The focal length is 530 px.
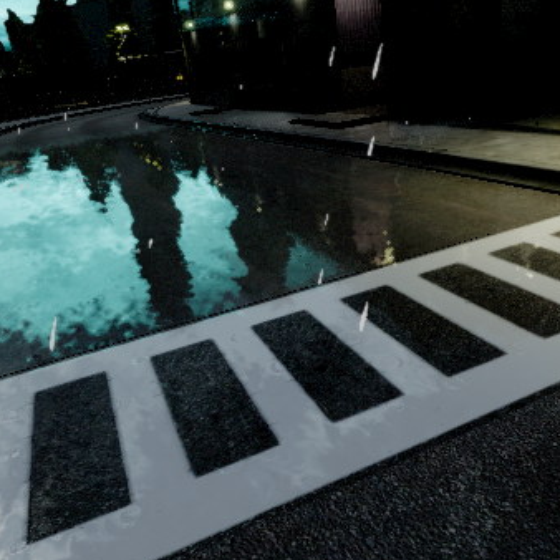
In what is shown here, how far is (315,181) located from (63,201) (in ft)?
20.5

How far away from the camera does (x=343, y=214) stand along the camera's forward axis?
8.95 metres

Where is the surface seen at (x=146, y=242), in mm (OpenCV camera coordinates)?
(-2210, -640, 8911)

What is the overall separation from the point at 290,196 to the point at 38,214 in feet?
19.0

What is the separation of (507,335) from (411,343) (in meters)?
0.86

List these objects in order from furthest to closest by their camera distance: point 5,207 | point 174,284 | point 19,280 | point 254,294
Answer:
point 5,207
point 19,280
point 174,284
point 254,294

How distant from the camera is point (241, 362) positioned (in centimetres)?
496

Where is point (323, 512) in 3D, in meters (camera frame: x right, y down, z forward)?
(0.27, 1.39, 3.22)

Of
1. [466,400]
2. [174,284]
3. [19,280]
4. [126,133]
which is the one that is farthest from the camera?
[126,133]

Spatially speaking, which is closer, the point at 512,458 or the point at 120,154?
the point at 512,458

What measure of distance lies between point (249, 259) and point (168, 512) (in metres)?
4.46

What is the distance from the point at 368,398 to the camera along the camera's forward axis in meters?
4.18

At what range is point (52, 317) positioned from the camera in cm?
652

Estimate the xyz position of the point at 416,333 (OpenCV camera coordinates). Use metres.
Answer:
(1.30, 0.50, 4.99)

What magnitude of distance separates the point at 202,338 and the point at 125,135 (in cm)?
2438

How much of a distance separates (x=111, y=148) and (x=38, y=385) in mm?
19206

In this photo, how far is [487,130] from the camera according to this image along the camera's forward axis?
13.4 metres

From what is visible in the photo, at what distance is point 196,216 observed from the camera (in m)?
10.1

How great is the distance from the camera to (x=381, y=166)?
40.0ft

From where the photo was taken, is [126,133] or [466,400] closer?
[466,400]

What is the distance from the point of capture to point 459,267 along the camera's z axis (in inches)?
247

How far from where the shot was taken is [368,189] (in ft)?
33.8

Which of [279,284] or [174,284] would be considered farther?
[174,284]
